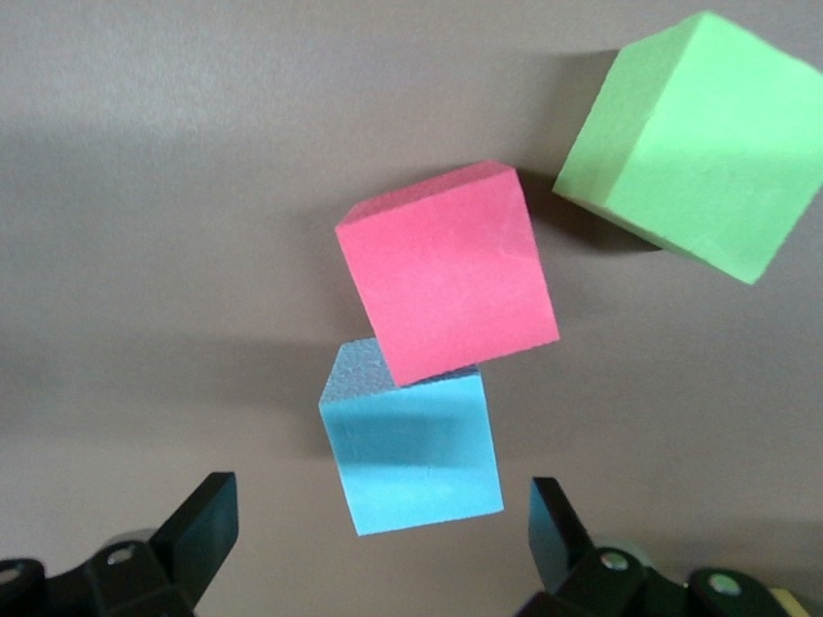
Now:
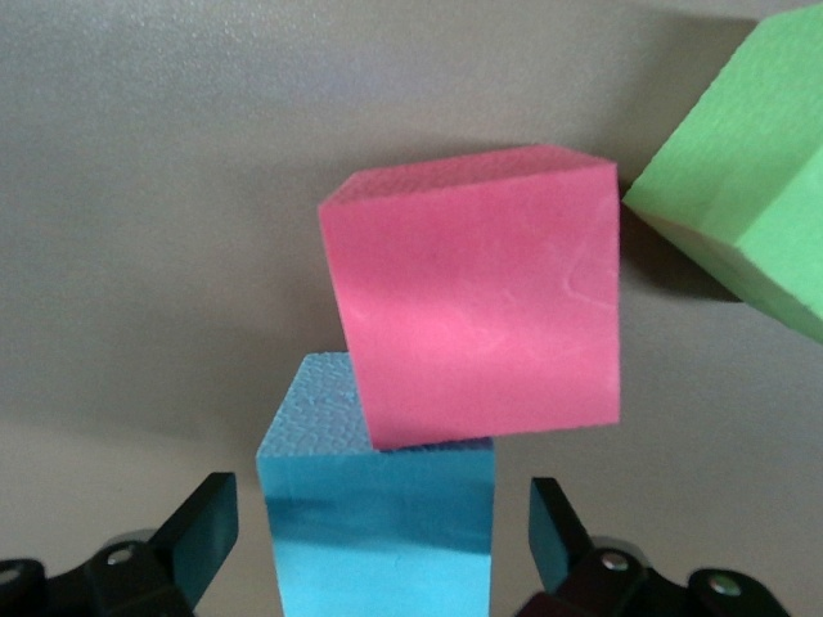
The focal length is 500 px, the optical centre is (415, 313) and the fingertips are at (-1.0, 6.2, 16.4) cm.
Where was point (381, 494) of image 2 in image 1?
[408, 418]
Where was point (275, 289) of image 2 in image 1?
[316, 303]
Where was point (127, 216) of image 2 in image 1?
[200, 263]
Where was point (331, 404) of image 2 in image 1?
[364, 369]
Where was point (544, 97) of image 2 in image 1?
[480, 127]
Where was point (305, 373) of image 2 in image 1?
[343, 355]
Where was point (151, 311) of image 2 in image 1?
[227, 335]
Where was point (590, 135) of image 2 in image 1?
[519, 147]
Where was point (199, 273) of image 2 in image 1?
[259, 300]
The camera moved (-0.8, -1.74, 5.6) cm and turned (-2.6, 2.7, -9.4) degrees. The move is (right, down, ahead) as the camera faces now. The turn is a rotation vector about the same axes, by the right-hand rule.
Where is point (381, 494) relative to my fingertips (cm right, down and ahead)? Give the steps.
Match in image 1: (408, 418)
Lens distortion: small
Without the rotation = (408, 418) rotated by (2.6, -2.7, 9.4) degrees = (370, 390)
Disparity in y = 390 − 494 = -104 px
Pixels from centre = 390 − 313 = 77 px
Depth = (focal length × move down − pixels from centre × move ahead) ÷ disparity = (500 × (-1.74) − 77 × 5.6) ÷ (-104) = (-870 − 431.2) ÷ (-104) = -1301.2 ÷ (-104) = 12.5 cm
Right of the camera = (x − centre x) × depth ÷ focal length = (381 − 415) × 12.5 ÷ 500 = -0.8 cm
Down from the camera = (y − centre y) × depth ÷ focal length = (494 − 313) × 12.5 ÷ 500 = 4.5 cm
From the fingertips = (right, down, depth) − fingertips = (-0.8, 4.5, 12.5) − (-1.0, 6.2, 16.4) = (0.2, -1.7, -3.9) cm
Is that point where the fingertips would close? no
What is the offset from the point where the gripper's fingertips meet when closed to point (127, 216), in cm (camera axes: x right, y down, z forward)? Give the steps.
Match in image 1: (200, 263)
Lens distortion: small
Without the rotation = (200, 263) rotated by (2.6, -2.7, 9.4) degrees = (183, 201)
Disparity in x = 183 − 127 = 56 px
Pixels from centre = 183 − 415 = -232 px
Depth = (focal length × move right − pixels from centre × move ahead) ÷ disparity = (500 × (-0.8) − (-232) × 5.6) ÷ 56 = (-400 − (-1299.2)) ÷ 56 = 899.2 ÷ 56 = 16.1 cm
Right of the camera = (x − centre x) × depth ÷ focal length = (127 − 415) × 16.1 ÷ 500 = -9.3 cm
Down from the camera = (y − centre y) × depth ÷ focal length = (216 − 313) × 16.1 ÷ 500 = -3.1 cm
From the fingertips = (right, down, depth) − fingertips = (-9.3, -3.1, 16.1) − (-1.0, 6.2, 16.4) = (-8.3, -9.3, -0.3) cm
Is that point where the fingertips would close? no
